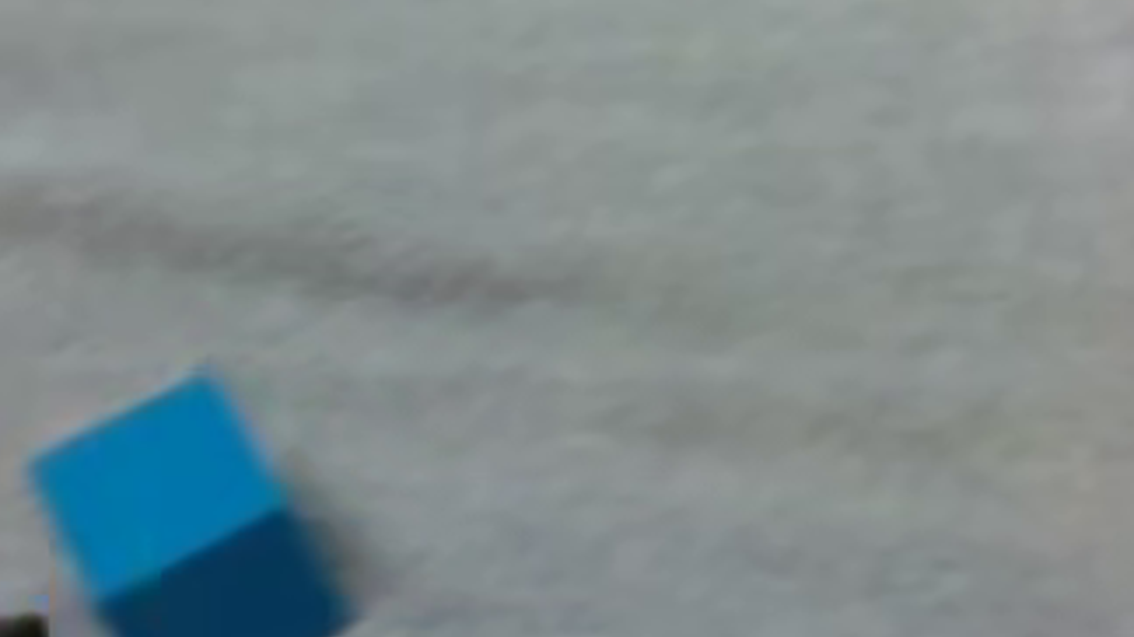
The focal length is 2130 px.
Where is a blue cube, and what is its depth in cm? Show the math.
Pixel: (208, 582)
Edges: (91, 600), (278, 491)
Apparent span = √((278 - 91)² + (600 - 491)²) = 216 px
True span ≈ 3.7 cm
Depth = focal length × true span / apparent span = 2130 × 3.7 / 216 = 36.5 cm
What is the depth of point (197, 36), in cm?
52.7
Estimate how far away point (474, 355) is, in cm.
44.5
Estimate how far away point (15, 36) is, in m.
0.54
